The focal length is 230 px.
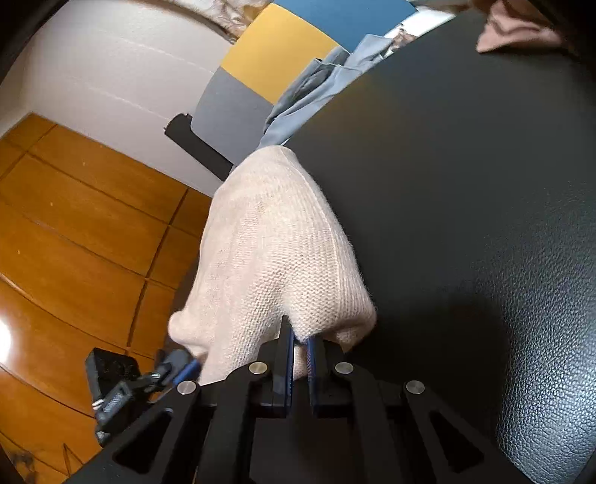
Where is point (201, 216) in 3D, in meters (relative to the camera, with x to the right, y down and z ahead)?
(-0.657, -0.182, 1.487)

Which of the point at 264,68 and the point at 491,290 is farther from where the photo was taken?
the point at 264,68

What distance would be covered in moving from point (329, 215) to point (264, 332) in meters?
0.08

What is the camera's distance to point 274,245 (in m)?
0.13

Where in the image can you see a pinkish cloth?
(515, 29)

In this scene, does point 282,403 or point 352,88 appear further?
point 352,88

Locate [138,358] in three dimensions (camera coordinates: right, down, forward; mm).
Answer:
(-735, 516, 772)

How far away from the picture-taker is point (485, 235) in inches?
3.59

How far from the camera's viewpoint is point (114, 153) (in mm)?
1182

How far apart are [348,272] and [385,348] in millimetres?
50

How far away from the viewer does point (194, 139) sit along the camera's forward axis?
3.551 feet

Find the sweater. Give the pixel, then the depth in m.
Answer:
(276, 242), 0.128 m

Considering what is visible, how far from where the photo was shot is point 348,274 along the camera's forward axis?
11.0 cm

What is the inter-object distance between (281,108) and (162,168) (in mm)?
1077

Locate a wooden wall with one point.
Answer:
(73,223)

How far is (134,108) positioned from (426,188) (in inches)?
64.17

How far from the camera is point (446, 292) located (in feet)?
0.32

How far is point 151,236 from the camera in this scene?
1149 mm

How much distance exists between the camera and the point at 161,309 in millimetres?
985
